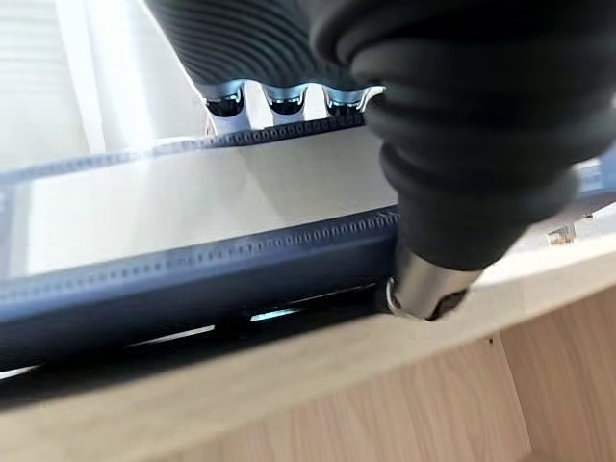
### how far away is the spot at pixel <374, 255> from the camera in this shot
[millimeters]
90 mm.

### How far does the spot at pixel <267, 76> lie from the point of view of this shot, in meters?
0.088 m.

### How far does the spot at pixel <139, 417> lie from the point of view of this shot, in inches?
2.9 in.

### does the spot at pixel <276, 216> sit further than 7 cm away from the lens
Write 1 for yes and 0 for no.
1

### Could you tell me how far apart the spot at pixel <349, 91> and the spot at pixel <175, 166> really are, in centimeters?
5.9 cm.

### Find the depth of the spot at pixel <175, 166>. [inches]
3.5 in.

